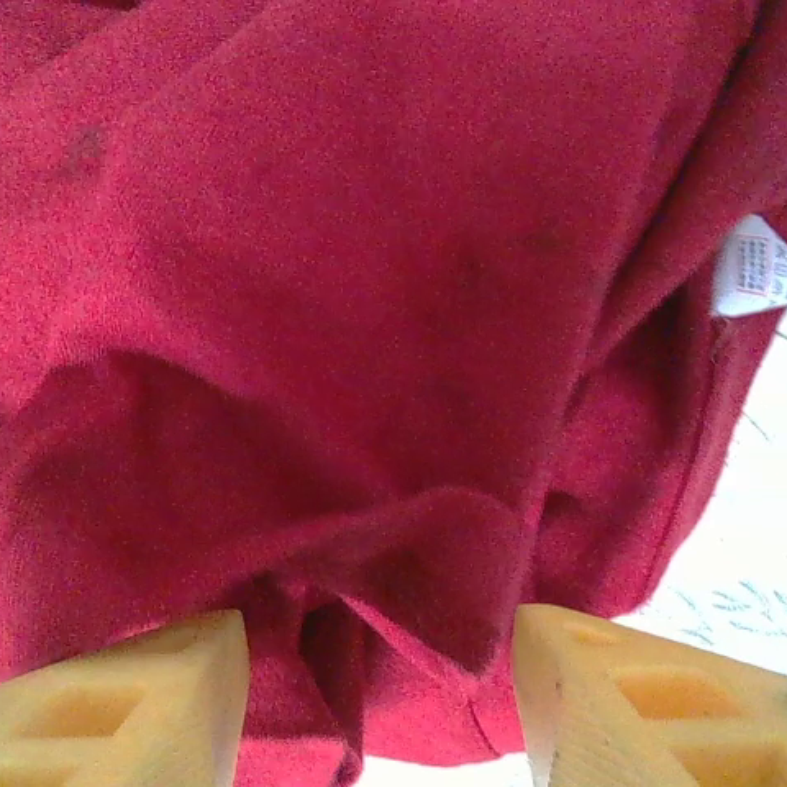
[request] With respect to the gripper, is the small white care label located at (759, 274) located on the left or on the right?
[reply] right
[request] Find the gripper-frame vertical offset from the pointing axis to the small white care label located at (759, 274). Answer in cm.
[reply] up 3.6 cm
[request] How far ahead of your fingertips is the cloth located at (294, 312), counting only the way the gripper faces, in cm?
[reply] 3.8 cm
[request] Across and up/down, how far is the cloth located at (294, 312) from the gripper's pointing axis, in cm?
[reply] left 1.5 cm, then up 3.7 cm
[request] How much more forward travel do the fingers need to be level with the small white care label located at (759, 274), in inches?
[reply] 2.7 in
